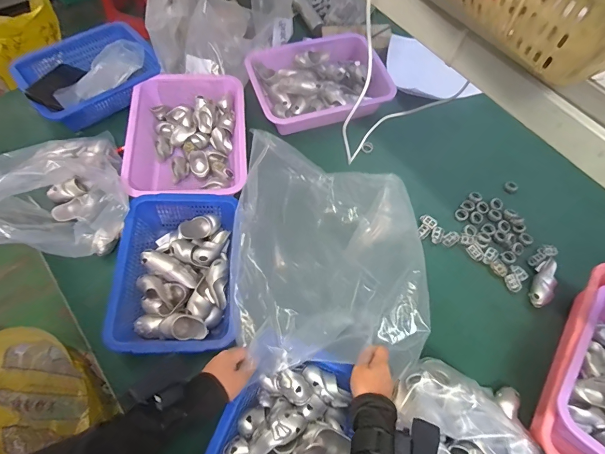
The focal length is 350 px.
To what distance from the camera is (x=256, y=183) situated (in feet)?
2.115

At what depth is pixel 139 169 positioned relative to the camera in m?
0.672

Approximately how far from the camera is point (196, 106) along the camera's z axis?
757mm

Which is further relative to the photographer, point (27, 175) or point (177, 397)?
point (27, 175)

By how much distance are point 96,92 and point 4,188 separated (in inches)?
12.00

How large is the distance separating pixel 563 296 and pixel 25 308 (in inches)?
57.60

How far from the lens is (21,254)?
1.315m

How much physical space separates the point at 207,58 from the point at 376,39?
42.8 cm

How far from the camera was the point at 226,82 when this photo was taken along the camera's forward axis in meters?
0.785

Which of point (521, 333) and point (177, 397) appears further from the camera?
point (521, 333)

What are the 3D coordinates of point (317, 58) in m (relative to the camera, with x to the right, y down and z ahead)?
(0.035, -0.398, 0.832)

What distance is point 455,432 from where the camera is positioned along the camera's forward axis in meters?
0.430

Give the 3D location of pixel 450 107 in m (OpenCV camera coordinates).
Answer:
(0.378, -0.305, 0.904)

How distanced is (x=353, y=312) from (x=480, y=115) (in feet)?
2.132

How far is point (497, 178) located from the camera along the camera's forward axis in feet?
3.064

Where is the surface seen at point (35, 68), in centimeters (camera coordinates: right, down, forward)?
(-55.9, -33.2, 73.9)

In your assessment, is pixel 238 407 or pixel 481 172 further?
pixel 481 172

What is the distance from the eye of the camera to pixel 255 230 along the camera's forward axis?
23.69 inches

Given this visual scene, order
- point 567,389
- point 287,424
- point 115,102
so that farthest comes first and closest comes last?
point 115,102 → point 567,389 → point 287,424

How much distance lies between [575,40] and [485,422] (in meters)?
0.415

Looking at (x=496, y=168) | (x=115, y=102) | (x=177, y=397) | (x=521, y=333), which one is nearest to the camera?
(x=177, y=397)

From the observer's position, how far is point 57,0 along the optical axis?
1.731 metres

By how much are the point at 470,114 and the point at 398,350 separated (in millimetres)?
673
